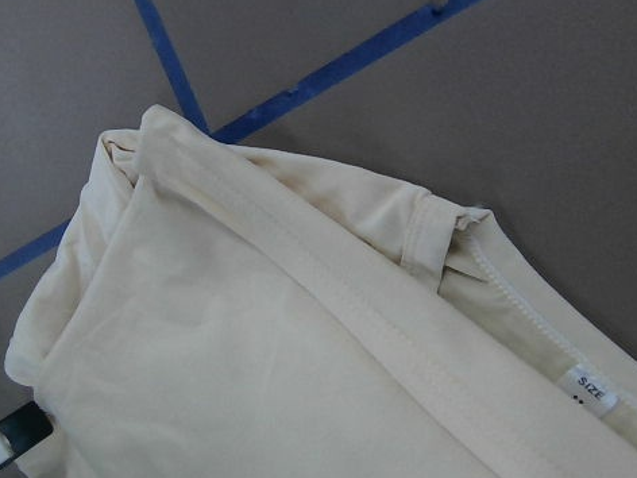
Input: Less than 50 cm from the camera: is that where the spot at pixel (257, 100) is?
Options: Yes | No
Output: Yes
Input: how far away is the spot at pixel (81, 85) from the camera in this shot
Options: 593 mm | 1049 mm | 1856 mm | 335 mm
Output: 335 mm
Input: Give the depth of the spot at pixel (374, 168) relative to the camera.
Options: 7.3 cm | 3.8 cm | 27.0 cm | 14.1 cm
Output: 27.0 cm
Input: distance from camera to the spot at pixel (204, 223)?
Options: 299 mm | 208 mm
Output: 299 mm
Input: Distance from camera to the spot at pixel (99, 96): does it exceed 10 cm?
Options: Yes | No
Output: Yes
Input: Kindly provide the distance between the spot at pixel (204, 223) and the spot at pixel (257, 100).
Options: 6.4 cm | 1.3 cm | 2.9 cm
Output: 6.4 cm
